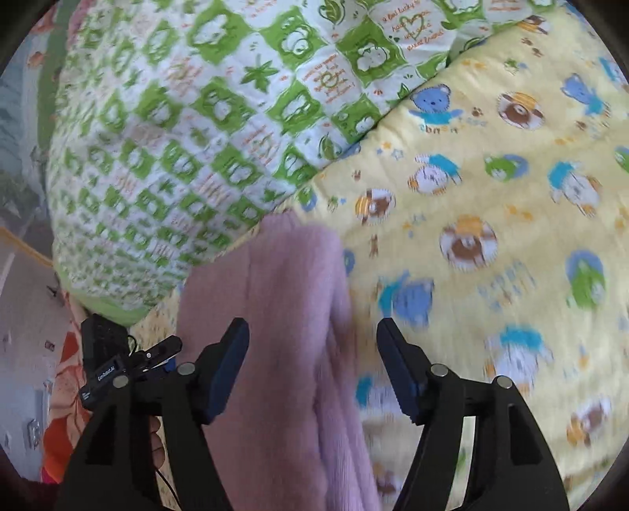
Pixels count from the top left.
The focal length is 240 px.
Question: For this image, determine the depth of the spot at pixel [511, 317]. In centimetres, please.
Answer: The depth is 7.9 centimetres.

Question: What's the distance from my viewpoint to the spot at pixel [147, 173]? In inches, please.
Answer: The depth is 7.8 inches.

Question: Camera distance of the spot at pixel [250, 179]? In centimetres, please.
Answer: I'd say 20.8 centimetres.

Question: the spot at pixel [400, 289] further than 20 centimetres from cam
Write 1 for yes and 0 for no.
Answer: 0

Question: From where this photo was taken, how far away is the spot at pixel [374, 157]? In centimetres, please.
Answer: 15.7 centimetres from the camera.

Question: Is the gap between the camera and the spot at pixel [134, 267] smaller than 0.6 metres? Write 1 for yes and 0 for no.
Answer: 1

